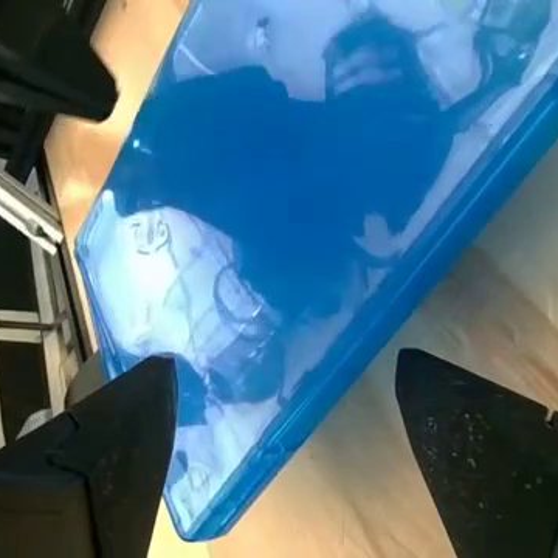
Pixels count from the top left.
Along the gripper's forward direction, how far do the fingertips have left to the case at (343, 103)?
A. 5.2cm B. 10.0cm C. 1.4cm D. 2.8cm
D.
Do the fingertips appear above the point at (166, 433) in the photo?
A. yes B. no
A.
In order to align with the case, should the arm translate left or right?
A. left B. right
B.
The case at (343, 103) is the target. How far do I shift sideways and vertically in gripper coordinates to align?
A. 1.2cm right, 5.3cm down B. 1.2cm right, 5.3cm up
B.
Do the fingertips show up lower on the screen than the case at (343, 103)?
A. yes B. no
A.
